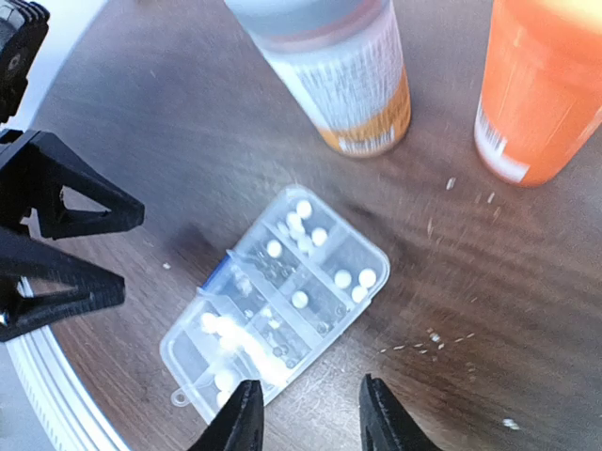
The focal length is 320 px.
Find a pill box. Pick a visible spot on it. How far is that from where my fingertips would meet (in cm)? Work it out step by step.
Where the fingertips would meet: at (310, 394), depth ~ 9.2 cm
Pill box: at (273, 307), depth ~ 16.2 cm
Forward = object depth - fingertip depth = 16.2 - 9.2 = 7.0 cm
Right of the fingertips ~ -1.9 cm
Down from the fingertips ~ -1.1 cm
Straight-line distance = sqrt(forward**2 + right**2 + down**2) = sqrt(7.0**2 + (-1.9)**2 + (-1.1)**2) = 7.3 cm
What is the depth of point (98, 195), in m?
0.151
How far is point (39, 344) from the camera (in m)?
0.256
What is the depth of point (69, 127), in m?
0.319
